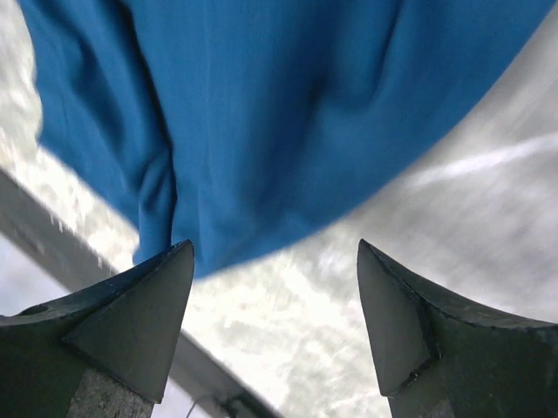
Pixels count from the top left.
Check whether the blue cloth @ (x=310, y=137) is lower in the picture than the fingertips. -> No
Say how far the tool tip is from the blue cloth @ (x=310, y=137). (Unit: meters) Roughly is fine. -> Approx. 0.05 meters
